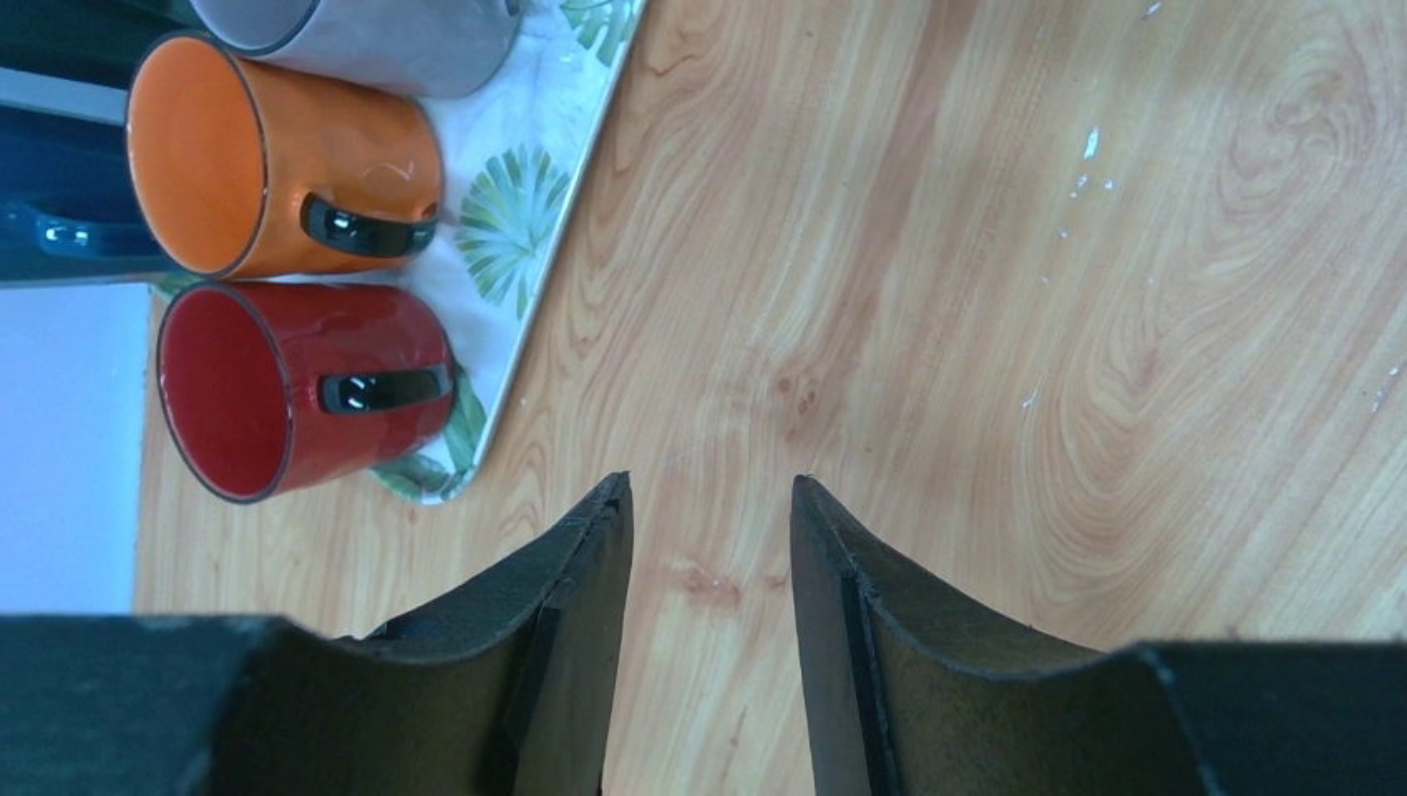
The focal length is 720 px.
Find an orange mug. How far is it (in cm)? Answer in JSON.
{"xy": [281, 158], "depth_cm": 24.6}
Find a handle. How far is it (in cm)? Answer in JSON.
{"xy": [364, 236], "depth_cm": 25.5}
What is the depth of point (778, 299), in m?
0.265
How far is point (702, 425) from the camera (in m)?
0.287
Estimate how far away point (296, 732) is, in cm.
3.4
